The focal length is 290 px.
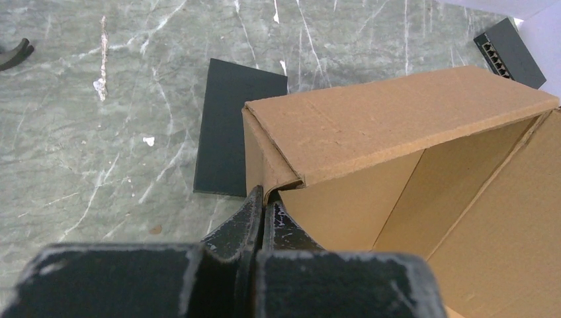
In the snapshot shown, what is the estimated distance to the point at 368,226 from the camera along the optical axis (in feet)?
0.974

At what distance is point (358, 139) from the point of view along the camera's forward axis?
0.131 m

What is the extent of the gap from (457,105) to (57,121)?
35.6 cm

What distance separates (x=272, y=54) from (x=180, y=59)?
124 millimetres

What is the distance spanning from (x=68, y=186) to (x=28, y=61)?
0.138 metres

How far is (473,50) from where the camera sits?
0.572 m

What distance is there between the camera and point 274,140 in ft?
0.422

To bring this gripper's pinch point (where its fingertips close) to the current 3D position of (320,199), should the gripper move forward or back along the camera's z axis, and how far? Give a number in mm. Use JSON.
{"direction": "forward", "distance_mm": 93}

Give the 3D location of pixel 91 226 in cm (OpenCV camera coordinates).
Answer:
(-18.9, 6.6, 28.4)

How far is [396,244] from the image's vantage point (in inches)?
11.65

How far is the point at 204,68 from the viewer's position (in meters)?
0.361

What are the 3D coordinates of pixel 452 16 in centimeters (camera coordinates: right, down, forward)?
(34.8, -29.1, 57.0)

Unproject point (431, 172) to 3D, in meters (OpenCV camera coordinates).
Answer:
(0.132, 0.010, 0.248)

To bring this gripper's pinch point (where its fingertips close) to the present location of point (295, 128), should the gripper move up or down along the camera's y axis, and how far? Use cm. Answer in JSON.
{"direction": "up", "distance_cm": 3.3}

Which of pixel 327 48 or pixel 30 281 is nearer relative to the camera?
pixel 30 281

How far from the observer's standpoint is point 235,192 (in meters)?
0.319

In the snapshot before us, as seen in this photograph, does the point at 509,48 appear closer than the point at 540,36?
Yes

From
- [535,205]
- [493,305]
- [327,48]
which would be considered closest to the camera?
[535,205]

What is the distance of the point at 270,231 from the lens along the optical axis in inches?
3.49

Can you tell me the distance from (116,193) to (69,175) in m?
0.047

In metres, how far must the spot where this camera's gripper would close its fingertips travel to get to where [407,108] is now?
0.089

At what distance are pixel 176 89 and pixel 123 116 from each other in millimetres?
68

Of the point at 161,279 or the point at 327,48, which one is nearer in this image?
the point at 161,279

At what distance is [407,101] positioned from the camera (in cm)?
16.2

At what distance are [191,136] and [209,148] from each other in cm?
3.6

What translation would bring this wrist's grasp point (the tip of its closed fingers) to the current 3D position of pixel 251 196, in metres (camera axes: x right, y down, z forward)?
(-0.006, -0.002, -0.022)

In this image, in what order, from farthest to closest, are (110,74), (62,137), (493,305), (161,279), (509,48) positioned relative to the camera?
(509,48), (110,74), (62,137), (493,305), (161,279)
